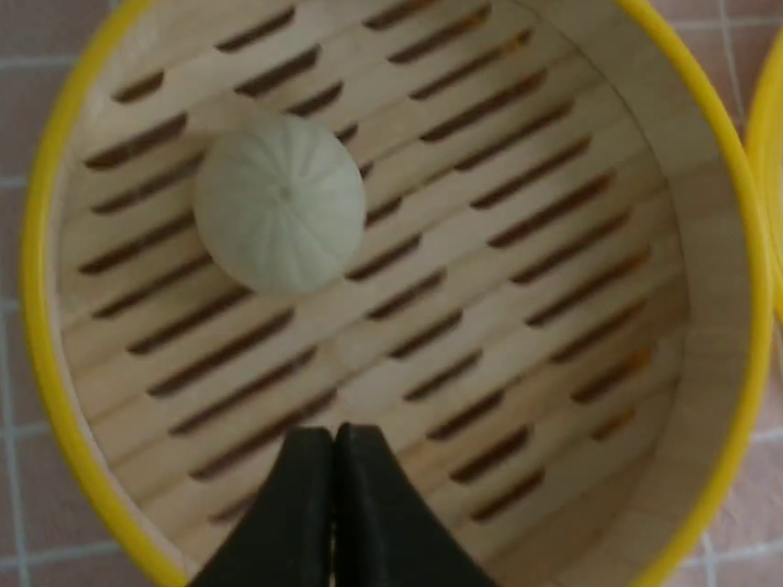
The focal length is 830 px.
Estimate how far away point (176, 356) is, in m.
0.257
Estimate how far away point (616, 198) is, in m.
0.285
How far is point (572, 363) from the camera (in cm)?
27.8
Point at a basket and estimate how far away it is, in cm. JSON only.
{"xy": [539, 326], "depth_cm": 27.9}
